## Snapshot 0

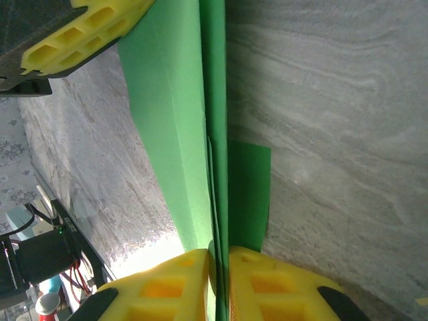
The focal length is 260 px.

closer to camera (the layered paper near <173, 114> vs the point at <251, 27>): point at <251, 27>
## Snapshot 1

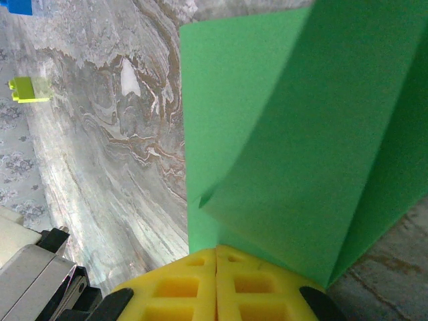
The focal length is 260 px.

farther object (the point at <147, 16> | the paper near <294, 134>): point at <147, 16>
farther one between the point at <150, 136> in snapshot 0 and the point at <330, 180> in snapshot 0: point at <150, 136> in snapshot 0
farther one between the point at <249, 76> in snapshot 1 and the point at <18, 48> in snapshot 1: point at <18, 48> in snapshot 1
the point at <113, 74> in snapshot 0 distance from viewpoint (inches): 6
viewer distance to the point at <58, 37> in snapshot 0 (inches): 3
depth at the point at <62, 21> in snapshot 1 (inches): 7
